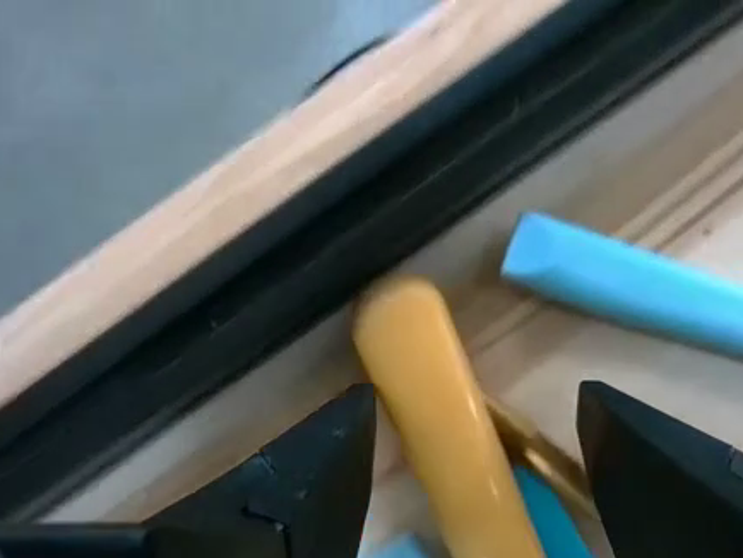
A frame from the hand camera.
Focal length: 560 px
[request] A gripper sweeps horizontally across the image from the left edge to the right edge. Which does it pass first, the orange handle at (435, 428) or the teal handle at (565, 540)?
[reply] The orange handle
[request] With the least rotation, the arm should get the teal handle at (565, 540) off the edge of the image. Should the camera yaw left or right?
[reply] Left
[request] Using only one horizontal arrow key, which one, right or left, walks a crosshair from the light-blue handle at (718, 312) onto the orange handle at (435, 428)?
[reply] Left
